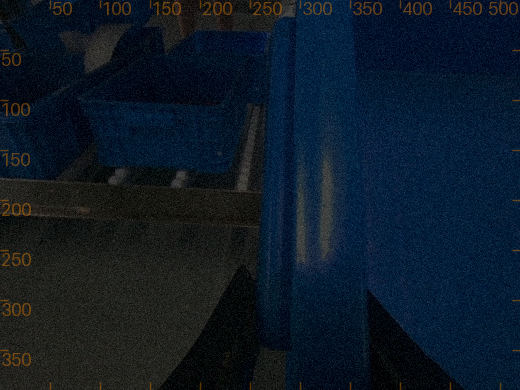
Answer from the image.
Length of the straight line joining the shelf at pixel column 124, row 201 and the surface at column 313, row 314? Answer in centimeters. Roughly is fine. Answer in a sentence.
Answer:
It's about 75 cm.
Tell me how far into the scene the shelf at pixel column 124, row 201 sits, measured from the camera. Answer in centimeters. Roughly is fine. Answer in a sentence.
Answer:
The depth is 75 cm.
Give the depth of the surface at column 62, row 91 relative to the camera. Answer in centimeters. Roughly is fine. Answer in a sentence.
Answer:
I'd say 76 cm.
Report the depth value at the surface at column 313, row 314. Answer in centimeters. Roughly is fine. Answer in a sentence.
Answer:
The depth is 7 cm.
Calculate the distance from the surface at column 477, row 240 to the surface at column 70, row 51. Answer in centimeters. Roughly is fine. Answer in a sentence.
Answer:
That's roughly 124 cm.
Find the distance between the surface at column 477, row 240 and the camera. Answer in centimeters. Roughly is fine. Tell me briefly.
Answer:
Approximately 23 cm.
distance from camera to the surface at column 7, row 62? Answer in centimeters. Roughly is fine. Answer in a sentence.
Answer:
It's about 100 cm away.
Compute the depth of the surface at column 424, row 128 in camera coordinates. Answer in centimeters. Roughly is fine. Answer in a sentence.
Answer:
Its depth is about 27 cm.
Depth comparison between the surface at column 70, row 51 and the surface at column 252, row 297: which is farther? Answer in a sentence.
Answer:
The surface at column 70, row 51 is more distant.
